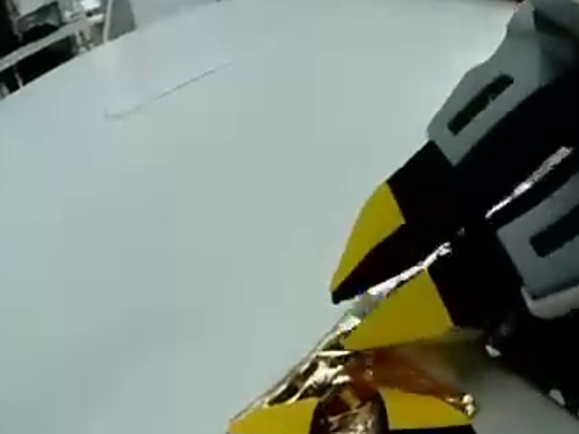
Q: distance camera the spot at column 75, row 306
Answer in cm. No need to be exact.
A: ~17 cm
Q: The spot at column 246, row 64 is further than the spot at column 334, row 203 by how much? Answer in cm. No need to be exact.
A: ~21 cm
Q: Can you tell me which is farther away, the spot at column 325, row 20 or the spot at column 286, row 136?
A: the spot at column 325, row 20
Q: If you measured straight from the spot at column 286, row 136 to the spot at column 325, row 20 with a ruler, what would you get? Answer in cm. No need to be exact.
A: ~41 cm
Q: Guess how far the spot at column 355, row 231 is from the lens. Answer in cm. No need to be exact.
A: ~13 cm
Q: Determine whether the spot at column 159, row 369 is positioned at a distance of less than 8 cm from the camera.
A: no
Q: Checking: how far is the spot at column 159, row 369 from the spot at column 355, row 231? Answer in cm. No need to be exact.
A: ~10 cm
